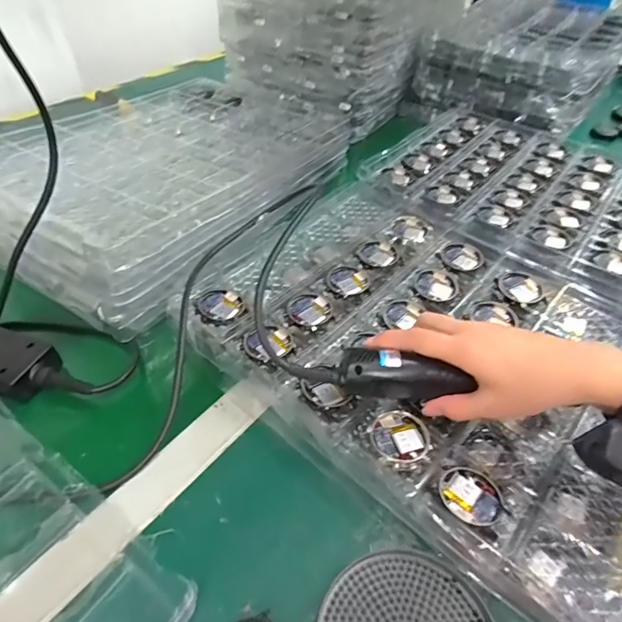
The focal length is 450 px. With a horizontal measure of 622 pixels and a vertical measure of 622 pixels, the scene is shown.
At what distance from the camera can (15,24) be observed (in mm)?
1267

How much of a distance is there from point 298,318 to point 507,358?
7.65 inches

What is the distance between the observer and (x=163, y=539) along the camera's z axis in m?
0.328

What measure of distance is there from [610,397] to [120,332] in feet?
1.354

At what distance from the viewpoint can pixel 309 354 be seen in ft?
1.354

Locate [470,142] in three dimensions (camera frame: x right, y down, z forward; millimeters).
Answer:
(247, -261, 693)

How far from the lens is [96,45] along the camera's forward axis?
138.3 centimetres

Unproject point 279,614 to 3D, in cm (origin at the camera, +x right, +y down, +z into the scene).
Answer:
(-2.1, 20.5, 30.2)

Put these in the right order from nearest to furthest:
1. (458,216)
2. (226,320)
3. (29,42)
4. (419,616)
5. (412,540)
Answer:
(419,616) → (412,540) → (226,320) → (458,216) → (29,42)

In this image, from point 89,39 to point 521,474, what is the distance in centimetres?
162.5

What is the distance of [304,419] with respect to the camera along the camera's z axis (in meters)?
0.372

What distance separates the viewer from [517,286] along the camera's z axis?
47.4cm

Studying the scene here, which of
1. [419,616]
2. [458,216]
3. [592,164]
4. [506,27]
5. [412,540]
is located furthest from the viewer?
[506,27]

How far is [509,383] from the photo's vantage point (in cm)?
31.8

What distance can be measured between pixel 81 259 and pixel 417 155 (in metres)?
0.481

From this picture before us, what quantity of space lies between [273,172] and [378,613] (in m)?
0.473

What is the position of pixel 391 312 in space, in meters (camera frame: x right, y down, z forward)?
(0.080, 0.002, 0.450)

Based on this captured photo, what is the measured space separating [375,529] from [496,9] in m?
1.028

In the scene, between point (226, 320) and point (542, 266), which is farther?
point (542, 266)

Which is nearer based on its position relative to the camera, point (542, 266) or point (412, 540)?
point (412, 540)

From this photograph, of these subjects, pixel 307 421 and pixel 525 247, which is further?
pixel 525 247

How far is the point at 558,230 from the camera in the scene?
1.762 ft

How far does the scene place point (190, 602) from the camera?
0.947ft
